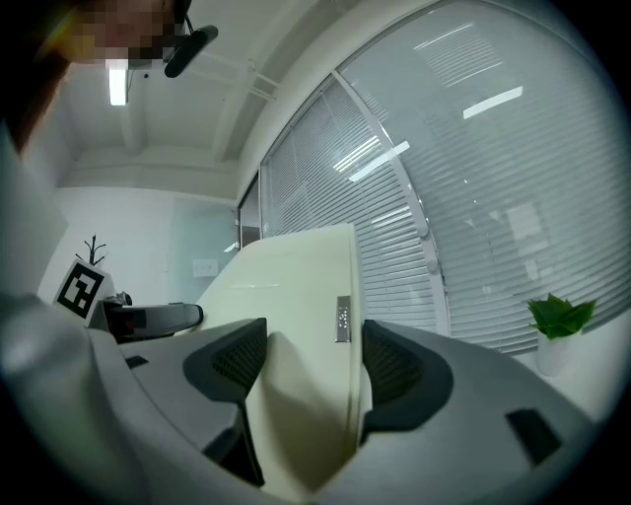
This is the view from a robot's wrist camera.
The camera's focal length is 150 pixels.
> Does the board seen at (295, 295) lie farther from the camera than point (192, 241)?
No
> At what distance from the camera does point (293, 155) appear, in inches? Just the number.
36.1
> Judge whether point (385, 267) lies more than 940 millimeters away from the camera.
No
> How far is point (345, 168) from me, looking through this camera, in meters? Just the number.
0.588
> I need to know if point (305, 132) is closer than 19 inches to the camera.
No
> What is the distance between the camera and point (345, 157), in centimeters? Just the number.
58.9
